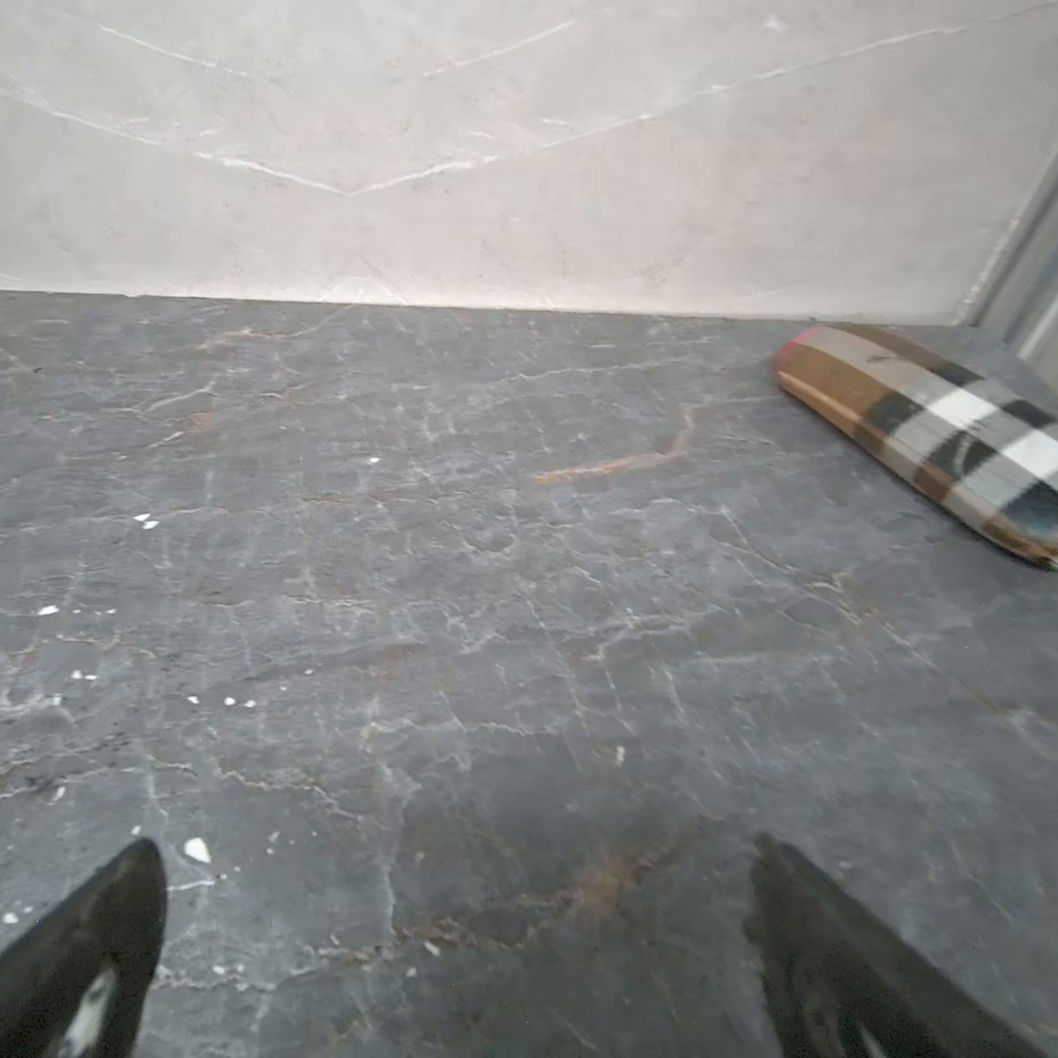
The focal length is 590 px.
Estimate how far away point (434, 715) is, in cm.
20.6
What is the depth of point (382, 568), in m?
0.25
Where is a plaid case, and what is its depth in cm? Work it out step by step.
Pixel: (953, 440)
Endpoints: (925, 496), (996, 381)
Apparent size = sqrt((996 - 925)^2 + (496 - 381)^2) = 135 px
Physical size: about 5.8 cm
Distance = focal length * physical size / apparent size = 590 * 5.8 / 135 = 25.3 cm
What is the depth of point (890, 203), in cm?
36.6
